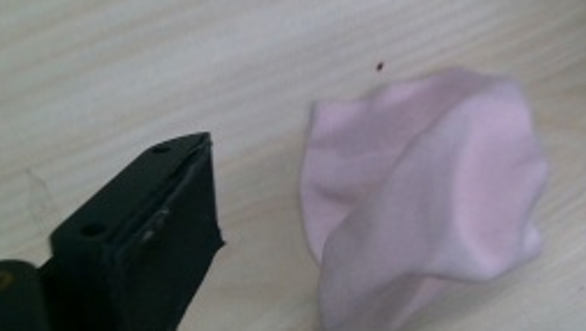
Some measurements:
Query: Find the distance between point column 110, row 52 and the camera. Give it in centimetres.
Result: 21.2 cm
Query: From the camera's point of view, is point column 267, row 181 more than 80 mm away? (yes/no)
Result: yes
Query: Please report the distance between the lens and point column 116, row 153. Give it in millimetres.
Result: 207 mm
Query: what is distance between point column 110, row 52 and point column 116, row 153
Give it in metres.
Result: 0.042 m
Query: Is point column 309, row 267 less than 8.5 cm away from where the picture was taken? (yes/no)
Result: no
